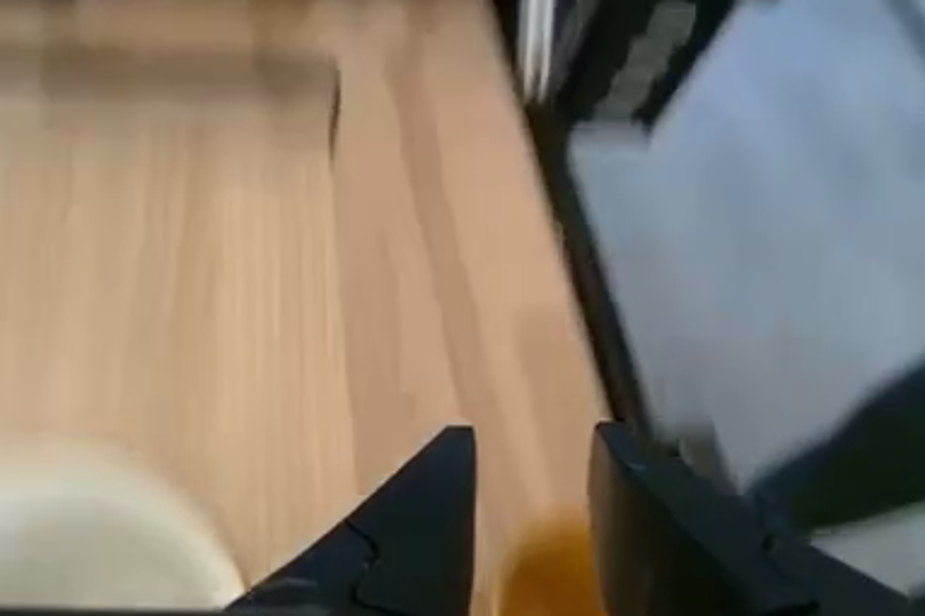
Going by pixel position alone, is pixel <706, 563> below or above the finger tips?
Pixel <706, 563> appears below the finger tips in the picture.
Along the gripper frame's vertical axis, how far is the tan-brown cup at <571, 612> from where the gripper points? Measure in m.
Move 0.197 m down.
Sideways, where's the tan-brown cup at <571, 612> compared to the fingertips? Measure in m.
Roughly 0.045 m to the right.
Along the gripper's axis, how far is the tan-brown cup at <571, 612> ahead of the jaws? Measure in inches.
7.8 in from the fingertips.
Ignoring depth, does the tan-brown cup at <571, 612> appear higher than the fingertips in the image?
No.
